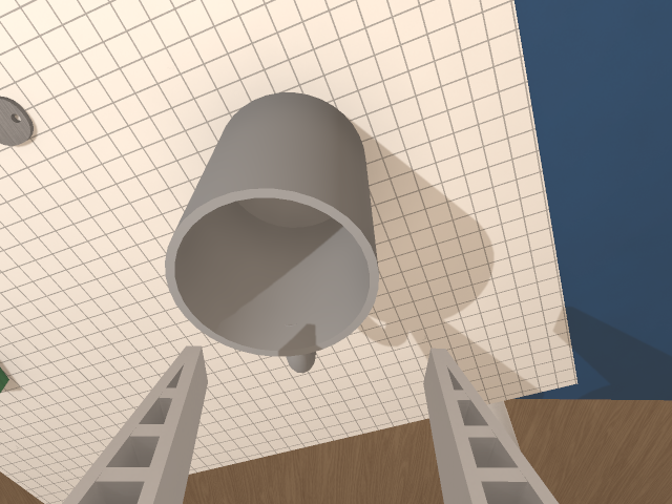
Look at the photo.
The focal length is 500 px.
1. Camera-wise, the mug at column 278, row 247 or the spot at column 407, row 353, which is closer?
the mug at column 278, row 247
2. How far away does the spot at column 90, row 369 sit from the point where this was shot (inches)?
approx. 12.3 in
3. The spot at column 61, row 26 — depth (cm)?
approx. 19.8 cm
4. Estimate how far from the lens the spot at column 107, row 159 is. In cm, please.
approx. 23.0 cm
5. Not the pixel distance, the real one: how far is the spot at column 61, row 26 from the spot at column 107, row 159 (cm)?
approx. 5.7 cm
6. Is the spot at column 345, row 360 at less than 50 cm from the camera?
yes
